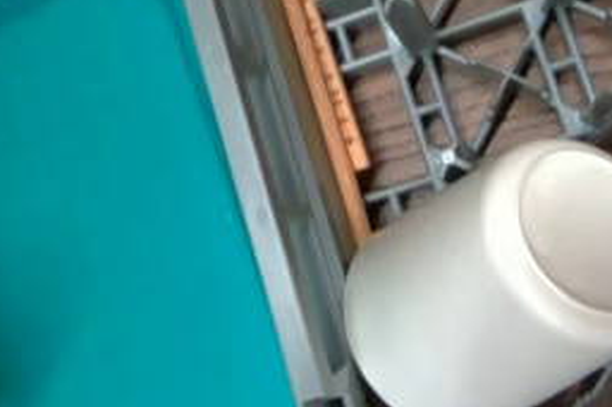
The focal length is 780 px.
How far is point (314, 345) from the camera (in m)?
0.223
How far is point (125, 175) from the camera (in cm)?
35.4
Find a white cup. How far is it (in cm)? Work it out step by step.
Position in the image: (515, 283)
Edges: (449, 188), (566, 383)
Span in pixels = sqrt((566 - 449)**2 + (383 - 188)**2) = 227 px
Real span ~ 5.8 cm
Distance = focal length * real span / span in pixels = 780 * 5.8 / 227 = 19.9 cm
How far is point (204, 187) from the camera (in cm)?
34.2
